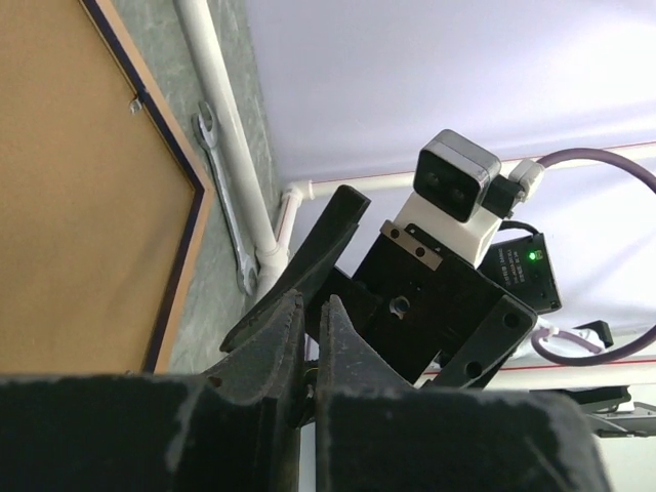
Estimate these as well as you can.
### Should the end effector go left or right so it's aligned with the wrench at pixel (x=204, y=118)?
Left, I think.

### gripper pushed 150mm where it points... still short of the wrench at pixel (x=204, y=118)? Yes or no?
yes

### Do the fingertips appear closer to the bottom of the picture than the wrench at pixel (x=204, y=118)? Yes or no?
Yes.

